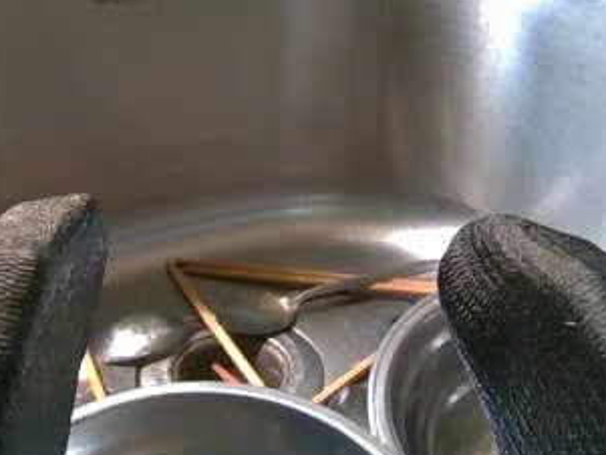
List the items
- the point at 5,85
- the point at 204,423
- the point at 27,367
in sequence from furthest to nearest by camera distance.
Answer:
1. the point at 5,85
2. the point at 204,423
3. the point at 27,367

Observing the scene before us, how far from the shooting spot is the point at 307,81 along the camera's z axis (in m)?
0.562

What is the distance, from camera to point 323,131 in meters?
0.579

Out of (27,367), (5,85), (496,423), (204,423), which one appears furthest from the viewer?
(5,85)

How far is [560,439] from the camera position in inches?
3.03

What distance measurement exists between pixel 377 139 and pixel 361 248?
0.077 meters

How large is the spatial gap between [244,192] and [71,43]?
0.167 meters

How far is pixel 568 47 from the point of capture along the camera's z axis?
480mm

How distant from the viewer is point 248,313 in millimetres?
533

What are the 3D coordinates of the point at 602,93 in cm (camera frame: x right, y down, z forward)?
(16.8, -7.6, 47.0)

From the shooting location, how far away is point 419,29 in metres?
0.534

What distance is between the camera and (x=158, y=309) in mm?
527

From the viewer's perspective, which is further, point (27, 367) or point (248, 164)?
point (248, 164)

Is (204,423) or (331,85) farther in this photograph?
(331,85)

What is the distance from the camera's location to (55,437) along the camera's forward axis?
76 mm

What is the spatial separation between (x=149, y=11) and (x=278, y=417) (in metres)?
0.293

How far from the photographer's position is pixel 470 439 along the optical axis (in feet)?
1.173

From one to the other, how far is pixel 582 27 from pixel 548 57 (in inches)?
1.10

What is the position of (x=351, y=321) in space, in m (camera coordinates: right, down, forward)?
(0.030, 0.058, 0.529)

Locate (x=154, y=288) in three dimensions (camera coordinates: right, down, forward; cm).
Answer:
(-9.9, 4.1, 54.3)

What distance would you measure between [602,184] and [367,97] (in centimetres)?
16.4

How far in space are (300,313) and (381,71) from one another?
0.561 ft

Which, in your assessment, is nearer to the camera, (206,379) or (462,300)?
(462,300)
